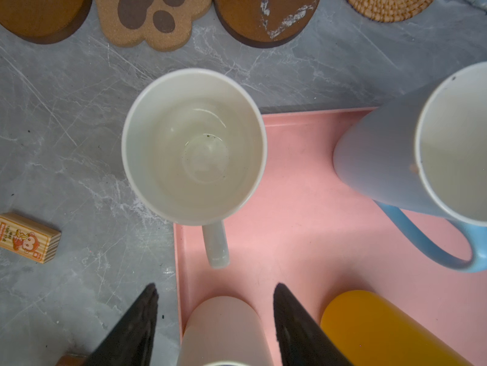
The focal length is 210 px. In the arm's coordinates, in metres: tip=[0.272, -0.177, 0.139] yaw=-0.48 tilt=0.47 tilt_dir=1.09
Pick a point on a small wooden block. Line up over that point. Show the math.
Small wooden block: pixel (26, 238)
Going straight down, the gripper lands at: (214, 265)
Gap right in the image ≈ -0.194 m
Gap up in the image ≈ -0.005 m (measured in the arm's xy plane; from this camera angle, the point appears above the landing spot)
Image right, in the arm's axes = (cos(yaw), sin(yaw)) = (cos(-0.48), sin(-0.48)) = (0.887, -0.462)
Image up, in the arm's axes = (-sin(yaw), cos(yaw)) = (0.462, 0.887)
Move = gap right × image right + gap up × image up = -0.194 × (0.887, -0.462) + (-0.005) × (0.462, 0.887) = (-0.174, 0.085) m
Goal = tip + move = (0.272, -0.177) + (-0.174, 0.085) = (0.098, -0.092) m
Length of the move = √((-0.174)² + 0.085²) = 0.194 m
Lined up before moving (within 0.02 m)? 0.194 ≥ 0.02, so no
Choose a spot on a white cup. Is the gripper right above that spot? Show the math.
White cup: pixel (194, 145)
Going straight down, the gripper lands at: (214, 265)
Gap right in the image ≈ -0.021 m
Gap up in the image ≈ 0.084 m
Image right, in the arm's axes = (cos(yaw), sin(yaw)) = (cos(-0.48), sin(-0.48)) = (0.887, -0.462)
Image up, in the arm's axes = (-sin(yaw), cos(yaw)) = (0.462, 0.887)
Move = gap right × image right + gap up × image up = -0.021 × (0.887, -0.462) + 0.084 × (0.462, 0.887) = (0.020, 0.084) m
Goal = tip + move = (0.272, -0.177) + (0.020, 0.084) = (0.292, -0.093) m
Length of the move = √(0.020² + 0.084²) = 0.086 m
Lined up (within 0.02 m)? 0.086 ≥ 0.02, so no
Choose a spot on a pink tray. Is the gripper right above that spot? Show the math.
Pink tray: pixel (295, 196)
Going straight down, the gripper lands at: (214, 265)
Gap right in the image ≈ 0.086 m
Gap up in the image ≈ 0.035 m
Image right, in the arm's axes = (cos(yaw), sin(yaw)) = (cos(-0.48), sin(-0.48)) = (0.887, -0.462)
Image up, in the arm's axes = (-sin(yaw), cos(yaw)) = (0.462, 0.887)
Move = gap right × image right + gap up × image up = 0.086 × (0.887, -0.462) + 0.035 × (0.462, 0.887) = (0.092, -0.009) m
Goal = tip + move = (0.272, -0.177) + (0.092, -0.009) = (0.364, -0.186) m
Length of the move = √(0.092² + (-0.009)²) = 0.092 m
Lined up (within 0.02 m)? 0.092 ≥ 0.02, so no
